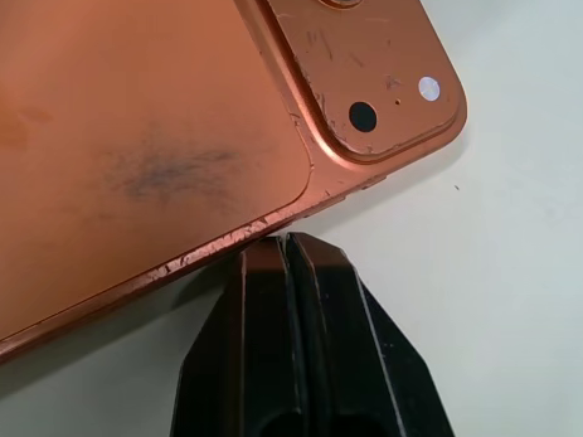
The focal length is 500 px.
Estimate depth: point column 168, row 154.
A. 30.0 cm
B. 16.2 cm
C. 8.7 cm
C. 8.7 cm
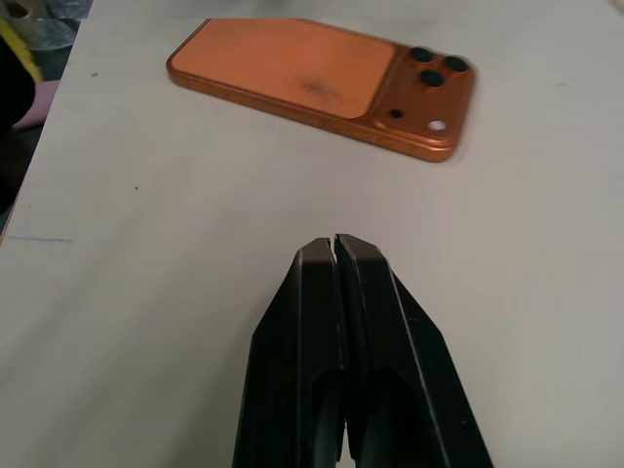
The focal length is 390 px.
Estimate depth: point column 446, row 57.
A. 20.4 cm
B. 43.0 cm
A. 20.4 cm
